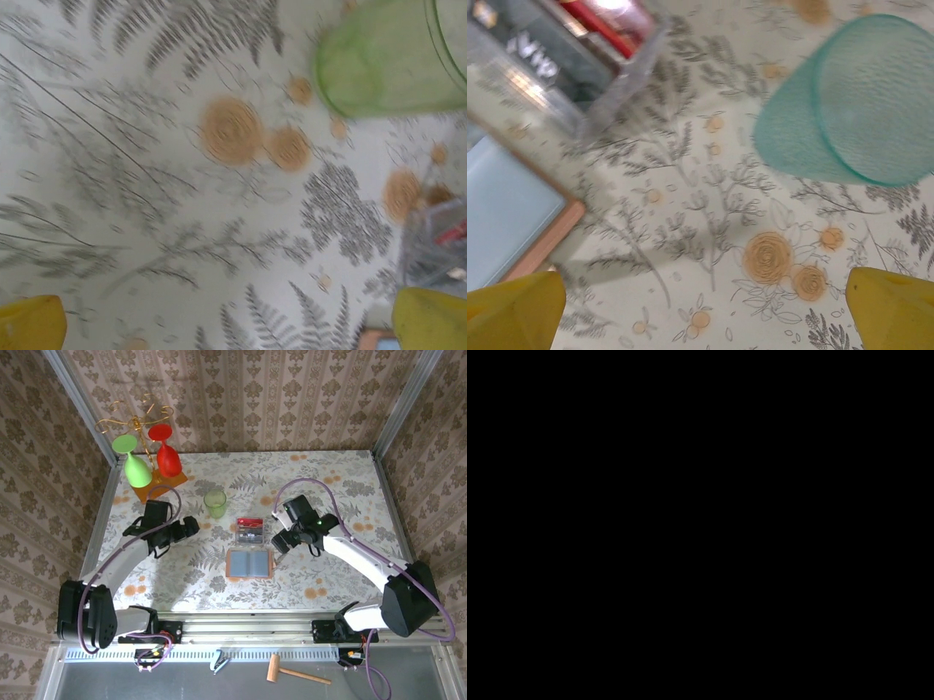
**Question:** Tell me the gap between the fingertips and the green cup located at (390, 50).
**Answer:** 14.0 centimetres

